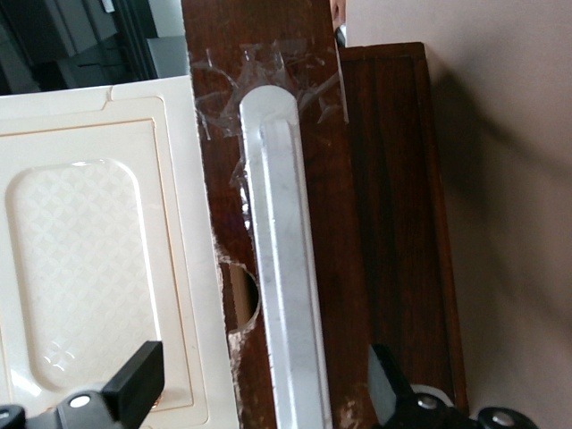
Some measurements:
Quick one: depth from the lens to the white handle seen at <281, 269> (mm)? Seen from the camera, the white handle seen at <281, 269> lies at a depth of 156mm.
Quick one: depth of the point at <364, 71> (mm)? Seen from the camera, the point at <364, 71> lies at a depth of 302mm.
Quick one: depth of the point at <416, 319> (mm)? Seen from the camera, the point at <416, 319> lies at a depth of 314mm.
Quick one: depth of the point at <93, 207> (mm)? Seen from the camera, the point at <93, 207> lies at a depth of 310mm.
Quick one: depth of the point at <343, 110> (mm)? Seen from the camera, the point at <343, 110> lies at a depth of 177mm.
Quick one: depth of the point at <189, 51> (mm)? Seen from the camera, the point at <189, 51> lies at a depth of 171mm.
